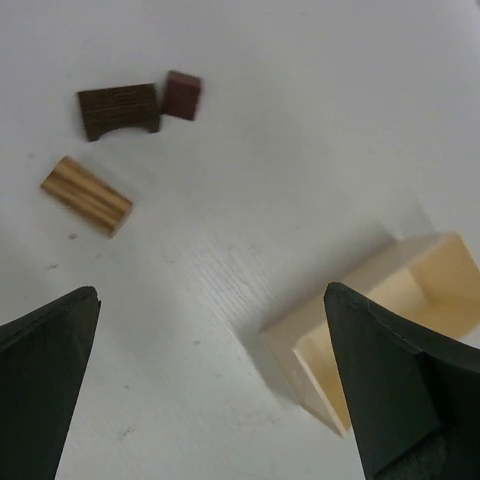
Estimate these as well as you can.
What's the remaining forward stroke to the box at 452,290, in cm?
10.4 cm

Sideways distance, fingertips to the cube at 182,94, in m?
0.028 m left

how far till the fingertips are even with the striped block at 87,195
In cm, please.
13.0 cm

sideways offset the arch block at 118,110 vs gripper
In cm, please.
7.3 cm left

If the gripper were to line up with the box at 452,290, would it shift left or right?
right

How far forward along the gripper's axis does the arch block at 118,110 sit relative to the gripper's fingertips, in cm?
18.4 cm

